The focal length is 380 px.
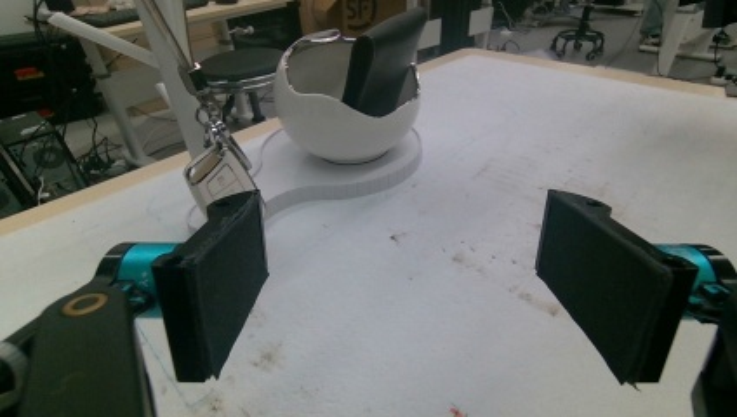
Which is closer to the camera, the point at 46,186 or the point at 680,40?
the point at 46,186

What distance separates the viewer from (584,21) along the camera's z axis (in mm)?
2942

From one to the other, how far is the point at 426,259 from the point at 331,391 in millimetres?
114

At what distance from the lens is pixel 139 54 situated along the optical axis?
9.04 inches

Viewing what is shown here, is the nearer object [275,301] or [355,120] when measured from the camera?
[275,301]

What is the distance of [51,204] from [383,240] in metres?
0.34

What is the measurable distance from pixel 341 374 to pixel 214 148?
16.3cm

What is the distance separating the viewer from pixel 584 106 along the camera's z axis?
0.48 metres

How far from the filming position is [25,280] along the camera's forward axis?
27.4 cm

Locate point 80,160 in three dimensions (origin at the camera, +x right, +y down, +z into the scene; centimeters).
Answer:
(-128.0, -21.3, 166.3)

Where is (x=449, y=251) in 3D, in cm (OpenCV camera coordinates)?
(5.9, 3.1, 27.8)

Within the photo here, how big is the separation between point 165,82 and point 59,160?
1471mm

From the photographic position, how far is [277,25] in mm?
2752

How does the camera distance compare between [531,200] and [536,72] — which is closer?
[531,200]

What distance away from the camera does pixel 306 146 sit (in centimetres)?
33.7

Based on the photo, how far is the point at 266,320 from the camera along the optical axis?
0.24 m

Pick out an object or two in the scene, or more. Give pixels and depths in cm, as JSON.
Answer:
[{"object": "bowl", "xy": [338, 122], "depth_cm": 30.5}, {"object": "key fob", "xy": [216, 179], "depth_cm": 25.2}]

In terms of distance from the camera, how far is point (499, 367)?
204 mm
